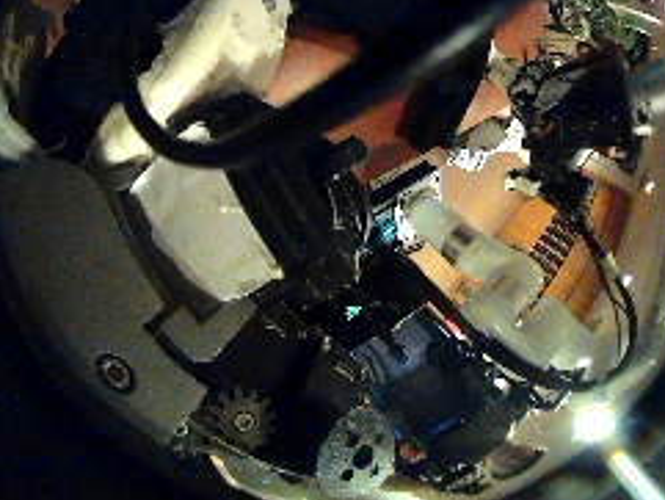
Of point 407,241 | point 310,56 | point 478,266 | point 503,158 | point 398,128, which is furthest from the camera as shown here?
point 503,158

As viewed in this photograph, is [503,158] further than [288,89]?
Yes

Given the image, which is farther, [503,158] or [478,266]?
[503,158]

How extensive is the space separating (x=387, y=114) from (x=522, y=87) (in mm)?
180

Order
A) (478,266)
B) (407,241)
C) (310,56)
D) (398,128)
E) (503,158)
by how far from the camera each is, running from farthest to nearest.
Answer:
(503,158)
(407,241)
(478,266)
(398,128)
(310,56)

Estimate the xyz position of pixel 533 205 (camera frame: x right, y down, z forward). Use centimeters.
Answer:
(454.4, -44.3, 352.6)

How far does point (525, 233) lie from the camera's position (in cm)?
362.6

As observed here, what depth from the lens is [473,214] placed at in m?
2.505

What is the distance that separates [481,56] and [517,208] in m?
5.319

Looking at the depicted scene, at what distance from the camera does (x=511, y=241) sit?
3.783 meters

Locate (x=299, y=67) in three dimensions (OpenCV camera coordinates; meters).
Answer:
(-0.036, -0.161, 0.141)

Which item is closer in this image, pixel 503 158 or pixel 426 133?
pixel 426 133

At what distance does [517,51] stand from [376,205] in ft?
1.587

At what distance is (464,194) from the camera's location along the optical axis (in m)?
2.025

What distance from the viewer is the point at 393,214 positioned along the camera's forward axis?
449 millimetres

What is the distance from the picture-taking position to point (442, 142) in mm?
271

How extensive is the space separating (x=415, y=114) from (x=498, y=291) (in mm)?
310

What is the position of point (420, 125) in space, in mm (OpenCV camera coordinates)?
(127, -165, 241)

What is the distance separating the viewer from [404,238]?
530 mm

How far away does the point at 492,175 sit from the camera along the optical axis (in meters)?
2.087

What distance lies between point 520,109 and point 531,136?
37mm

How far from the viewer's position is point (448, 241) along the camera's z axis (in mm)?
380

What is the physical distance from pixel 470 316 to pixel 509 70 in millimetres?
366
